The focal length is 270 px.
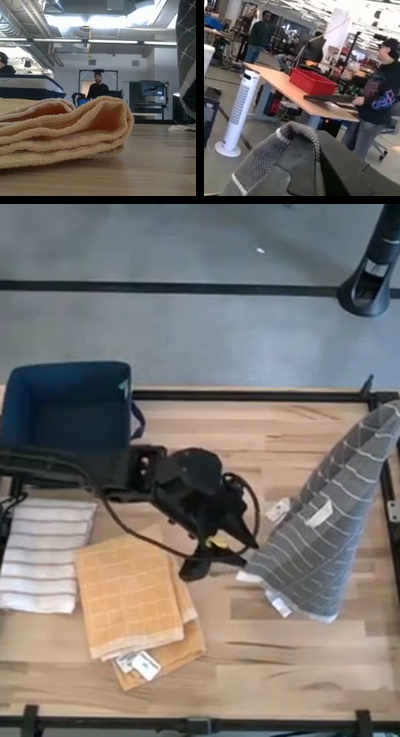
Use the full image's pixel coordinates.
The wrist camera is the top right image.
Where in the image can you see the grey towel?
[271, 149]

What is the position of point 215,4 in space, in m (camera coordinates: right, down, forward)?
(-1.577, -1.693, 4.794)

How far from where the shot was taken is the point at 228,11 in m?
4.889

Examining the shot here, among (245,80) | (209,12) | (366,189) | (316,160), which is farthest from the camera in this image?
(209,12)

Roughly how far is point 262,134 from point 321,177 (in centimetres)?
328.6

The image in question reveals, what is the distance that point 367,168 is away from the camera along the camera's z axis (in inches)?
2.85

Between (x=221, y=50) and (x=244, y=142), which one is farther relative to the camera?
(x=221, y=50)

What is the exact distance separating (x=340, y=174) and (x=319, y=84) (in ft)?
10.219

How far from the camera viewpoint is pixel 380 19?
4852 millimetres

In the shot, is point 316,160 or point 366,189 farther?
point 316,160

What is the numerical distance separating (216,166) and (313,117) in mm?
1105

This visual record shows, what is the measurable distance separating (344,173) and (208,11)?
17.264 feet

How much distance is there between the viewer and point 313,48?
401.2 cm

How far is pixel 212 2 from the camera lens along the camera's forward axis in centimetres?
477.9

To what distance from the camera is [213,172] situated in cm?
223.7

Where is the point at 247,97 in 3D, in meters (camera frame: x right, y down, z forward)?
(-0.530, -0.008, 2.574)

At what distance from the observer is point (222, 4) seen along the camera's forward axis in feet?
15.875

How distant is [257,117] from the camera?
3.715m
